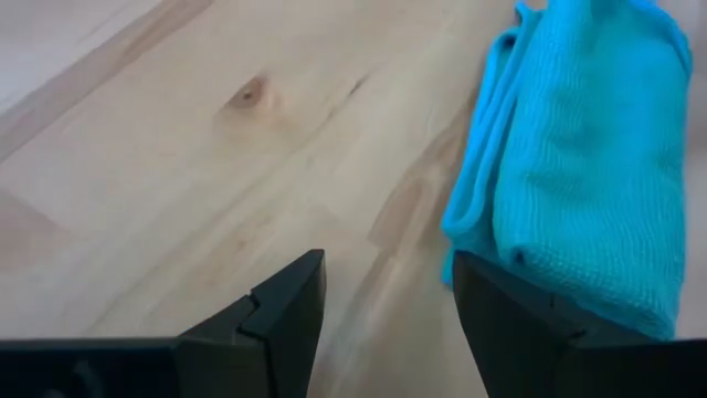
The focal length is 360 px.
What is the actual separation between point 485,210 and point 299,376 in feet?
0.24

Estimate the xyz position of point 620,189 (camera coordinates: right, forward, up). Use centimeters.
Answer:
(8.4, 11.3, 0.4)

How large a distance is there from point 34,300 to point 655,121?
0.654 feet

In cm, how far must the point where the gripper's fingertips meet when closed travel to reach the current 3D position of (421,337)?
2.5

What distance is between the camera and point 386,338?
0.11 metres

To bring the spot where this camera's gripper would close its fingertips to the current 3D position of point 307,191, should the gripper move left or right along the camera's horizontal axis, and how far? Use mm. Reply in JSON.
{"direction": "left", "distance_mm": 26}

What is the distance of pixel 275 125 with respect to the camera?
122 millimetres

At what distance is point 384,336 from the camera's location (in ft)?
0.35

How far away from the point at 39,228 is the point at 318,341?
0.08 meters

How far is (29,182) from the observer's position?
97 mm

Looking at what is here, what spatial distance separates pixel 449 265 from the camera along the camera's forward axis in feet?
0.40

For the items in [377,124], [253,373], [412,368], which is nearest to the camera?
[253,373]

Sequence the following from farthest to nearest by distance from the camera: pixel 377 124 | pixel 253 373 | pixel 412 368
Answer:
pixel 377 124
pixel 412 368
pixel 253 373

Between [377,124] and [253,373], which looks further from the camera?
[377,124]

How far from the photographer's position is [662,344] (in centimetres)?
4.1

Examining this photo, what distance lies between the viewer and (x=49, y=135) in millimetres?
102

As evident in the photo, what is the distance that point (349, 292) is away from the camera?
110 millimetres

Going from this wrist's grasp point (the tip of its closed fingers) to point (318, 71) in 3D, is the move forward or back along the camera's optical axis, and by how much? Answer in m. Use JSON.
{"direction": "forward", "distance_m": 0.025}

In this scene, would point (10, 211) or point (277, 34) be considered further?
point (277, 34)

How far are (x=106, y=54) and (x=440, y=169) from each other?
0.391ft

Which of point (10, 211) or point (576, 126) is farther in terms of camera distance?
point (576, 126)

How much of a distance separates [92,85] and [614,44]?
191 millimetres

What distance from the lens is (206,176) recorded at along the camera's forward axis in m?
0.11

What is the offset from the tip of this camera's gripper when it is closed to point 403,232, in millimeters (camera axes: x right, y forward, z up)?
(6, 12, 9)

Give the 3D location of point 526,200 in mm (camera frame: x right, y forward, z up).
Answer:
(50, 105, 1)

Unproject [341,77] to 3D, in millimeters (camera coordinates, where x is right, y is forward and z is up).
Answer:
(-6, 137, 48)

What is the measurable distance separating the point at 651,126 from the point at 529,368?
0.360ft
